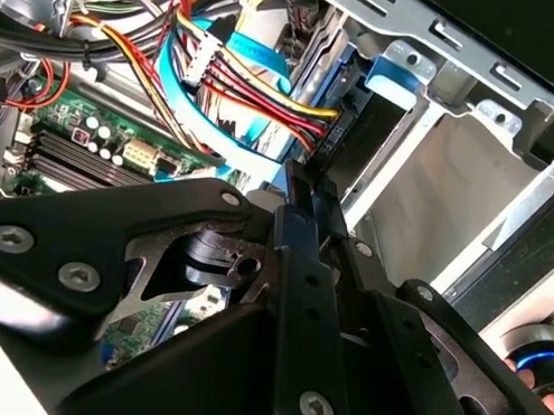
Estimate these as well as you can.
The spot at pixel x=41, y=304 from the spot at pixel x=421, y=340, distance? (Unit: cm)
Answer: 7.0
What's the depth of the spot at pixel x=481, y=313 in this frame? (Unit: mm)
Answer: 165
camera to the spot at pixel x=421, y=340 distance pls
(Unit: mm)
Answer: 89
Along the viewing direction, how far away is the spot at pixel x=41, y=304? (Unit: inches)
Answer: 2.5
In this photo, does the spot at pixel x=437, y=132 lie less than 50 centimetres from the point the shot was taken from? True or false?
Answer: True.
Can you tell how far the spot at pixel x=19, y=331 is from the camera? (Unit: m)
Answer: 0.067
